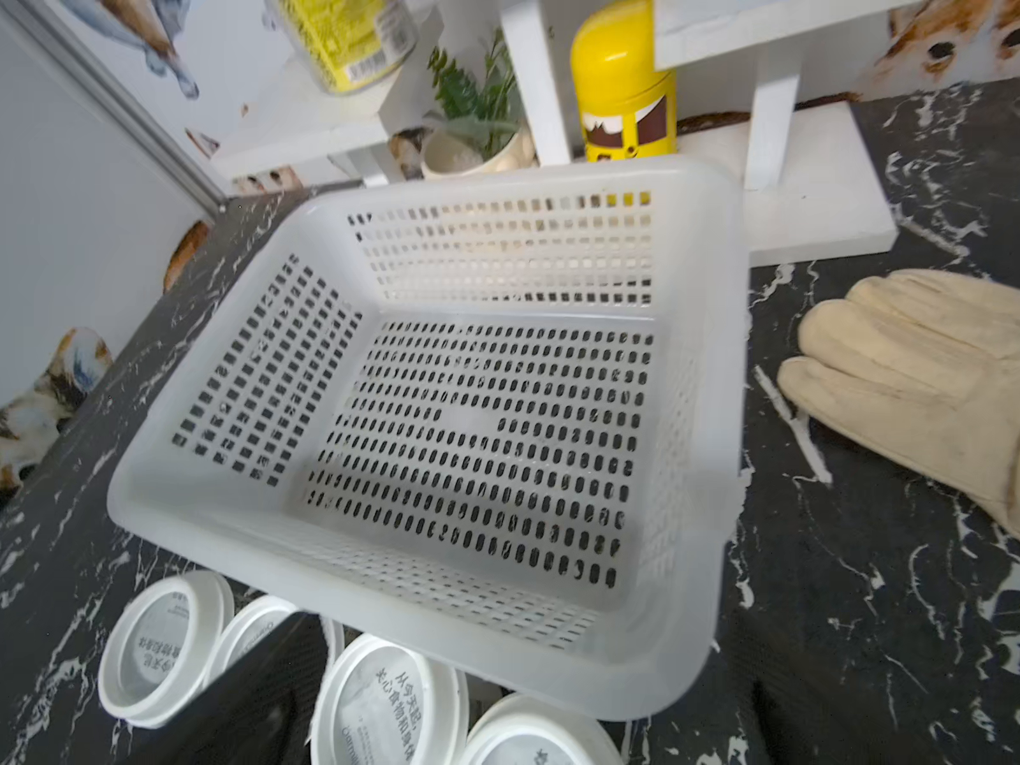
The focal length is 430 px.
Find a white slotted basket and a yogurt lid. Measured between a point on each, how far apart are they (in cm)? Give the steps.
White slotted basket: at (435, 442), depth ≈ 33.0 cm
Yogurt lid: at (163, 639), depth ≈ 24.7 cm
Gap across the image ≈ 17.0 cm
Depth gap = 33.0 − 24.7 = 8.3 cm
Distance = √(gap across the image² + depth gap²) = √(17.0² + 8.3²) = 18.9 cm
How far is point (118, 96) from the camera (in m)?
0.597
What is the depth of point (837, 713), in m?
0.067
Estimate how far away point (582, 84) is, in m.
0.311
